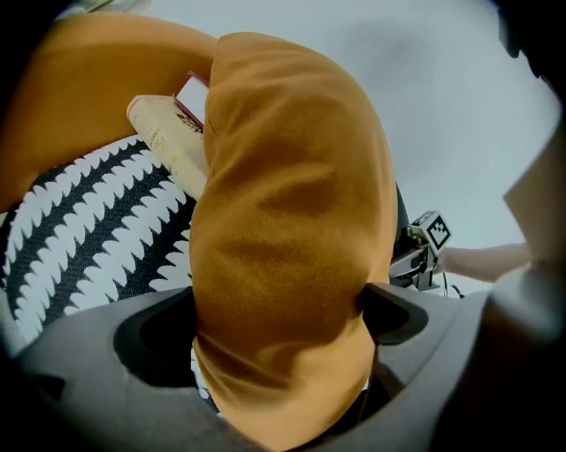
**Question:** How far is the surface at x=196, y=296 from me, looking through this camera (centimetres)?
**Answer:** Maybe 7.2 centimetres.

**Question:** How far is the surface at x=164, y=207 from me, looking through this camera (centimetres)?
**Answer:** Maybe 13.9 centimetres.

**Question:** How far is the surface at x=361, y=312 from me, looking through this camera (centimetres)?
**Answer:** Maybe 9.4 centimetres.

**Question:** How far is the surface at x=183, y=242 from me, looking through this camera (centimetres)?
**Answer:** Maybe 14.4 centimetres.

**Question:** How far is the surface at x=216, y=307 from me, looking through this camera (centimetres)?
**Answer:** Maybe 6.6 centimetres.

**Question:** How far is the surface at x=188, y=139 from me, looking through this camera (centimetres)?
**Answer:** Maybe 14.5 centimetres.

